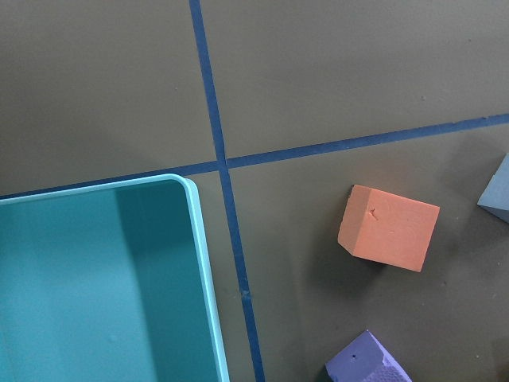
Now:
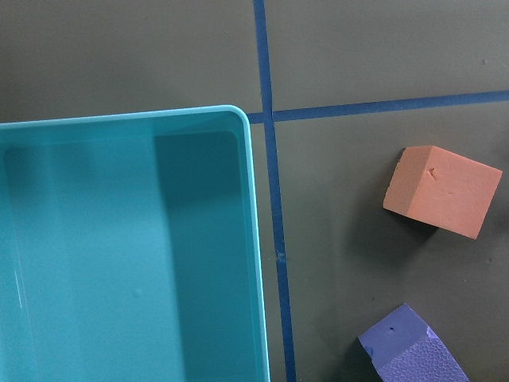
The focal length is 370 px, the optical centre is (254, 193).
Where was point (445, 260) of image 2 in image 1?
[402, 286]
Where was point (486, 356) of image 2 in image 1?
[449, 373]
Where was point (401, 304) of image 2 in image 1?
[363, 330]
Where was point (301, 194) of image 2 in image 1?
[259, 234]
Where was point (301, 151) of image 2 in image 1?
[257, 194]
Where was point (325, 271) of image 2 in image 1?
[289, 305]
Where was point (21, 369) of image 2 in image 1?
out of view
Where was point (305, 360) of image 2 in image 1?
out of view
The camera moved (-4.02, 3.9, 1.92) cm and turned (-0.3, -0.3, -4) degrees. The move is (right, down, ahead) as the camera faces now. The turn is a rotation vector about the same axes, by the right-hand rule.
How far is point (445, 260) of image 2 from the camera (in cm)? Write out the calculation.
Match in image 1: (402, 286)
Lens distortion: small
With the camera's turn undone = (402, 286) rotated by (0.3, 0.3, 4) degrees = (397, 294)
Parallax in x = 397 - 445 = -48 px
Pixels from centre = 397 - 254 = 143 px
Depth = (focal length * move right - pixels from centre * move ahead) / parallax = (370 * (-4.02) - 143 * 1.92) / (-48) = (-1487.4 - 274.56) / (-48) = -1761.96 / (-48) = 36.7 cm
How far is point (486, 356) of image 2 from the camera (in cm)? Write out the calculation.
Match in image 1: (449, 373)
Lens distortion: small
With the camera's turn undone = (449, 373) rotated by (0.3, 0.3, 4) degrees = (438, 384)
Parallax in x = 438 - 486 = -48 px
Pixels from centre = 438 - 254 = 184 px
Depth = (focal length * move right - pixels from centre * move ahead) / parallax = (370 * (-4.02) - 184 * 1.92) / (-48) = (-1487.4 - 353.28) / (-48) = -1840.68 / (-48) = 38.3 cm
